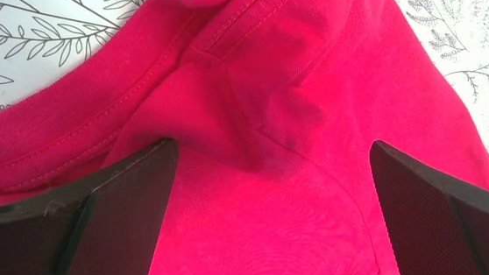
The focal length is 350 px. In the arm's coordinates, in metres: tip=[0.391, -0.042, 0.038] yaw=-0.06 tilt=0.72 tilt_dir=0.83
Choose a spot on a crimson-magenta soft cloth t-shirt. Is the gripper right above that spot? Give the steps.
Crimson-magenta soft cloth t-shirt: pixel (275, 72)
Spot straight below the gripper: (262, 140)
Offset right in the image ≈ 0.002 m
Offset up in the image ≈ 0.033 m
Image right, in the arm's axes = (cos(yaw), sin(yaw)) = (cos(-0.06), sin(-0.06)) = (0.998, -0.060)
Image up, in the arm's axes = (-sin(yaw), cos(yaw)) = (0.060, 0.998)
Move = offset right · image right + offset up · image up = 0.002 · (0.998, -0.060) + 0.033 · (0.060, 0.998) = (0.004, 0.033) m
New position = tip + move = (0.391, -0.042) + (0.004, 0.033) = (0.395, -0.009) m
Distance to move = √(0.004² + 0.033²) = 0.033 m
Lined up (within 0.02 m)? 0.033 ≥ 0.02, so no
